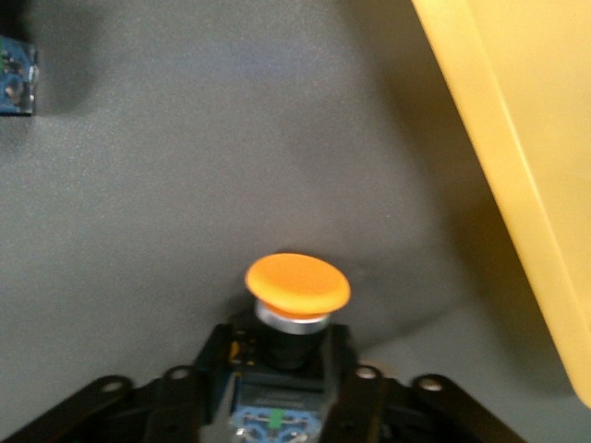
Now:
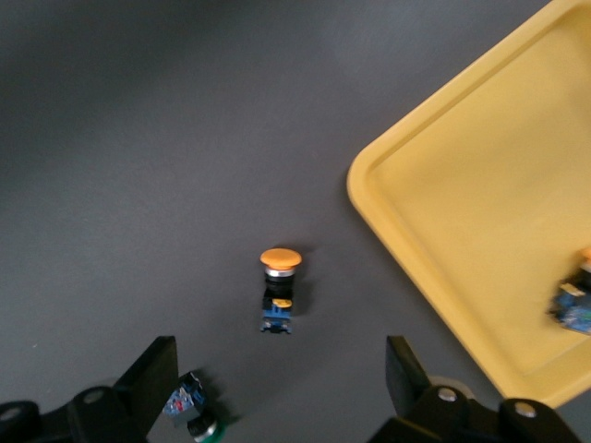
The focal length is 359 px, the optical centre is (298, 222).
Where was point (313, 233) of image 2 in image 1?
out of view
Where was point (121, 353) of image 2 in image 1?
out of view
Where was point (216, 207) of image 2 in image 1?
out of view
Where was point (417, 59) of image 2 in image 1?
out of view
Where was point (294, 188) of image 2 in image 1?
out of view
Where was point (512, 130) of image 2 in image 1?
out of view
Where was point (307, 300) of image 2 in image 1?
[94, 70]
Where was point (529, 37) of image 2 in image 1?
out of view
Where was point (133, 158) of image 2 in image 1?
out of view
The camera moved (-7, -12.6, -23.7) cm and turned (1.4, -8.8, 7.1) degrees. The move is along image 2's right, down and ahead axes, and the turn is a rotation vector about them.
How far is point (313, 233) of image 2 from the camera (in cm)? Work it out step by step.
In image 1: out of view, so can't triangulate
Estimated depth: about 36.1 cm
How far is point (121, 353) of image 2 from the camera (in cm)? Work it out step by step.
In image 1: out of view, so can't triangulate
Estimated depth: about 39.9 cm
